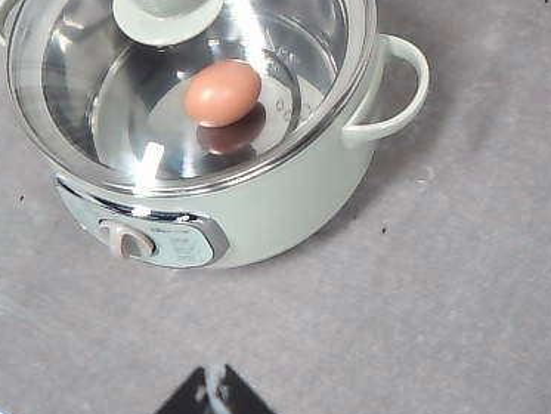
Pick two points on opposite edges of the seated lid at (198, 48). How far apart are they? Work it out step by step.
True size ≈ 24.4 cm
Edges: (9, 48), (371, 48)
Apparent size = 371 - 9 = 362 px
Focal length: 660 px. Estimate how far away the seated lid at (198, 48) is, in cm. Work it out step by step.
Depth = focal length * true size / apparent size = 660 * 24.4 / 362 = 44.5 cm
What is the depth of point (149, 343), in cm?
49.8
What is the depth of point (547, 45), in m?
0.53
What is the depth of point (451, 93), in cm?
53.2
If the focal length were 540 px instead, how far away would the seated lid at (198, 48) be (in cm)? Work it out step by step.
Depth = focal length * true size / apparent size = 540 * 24.4 / 362 = 36.4 cm
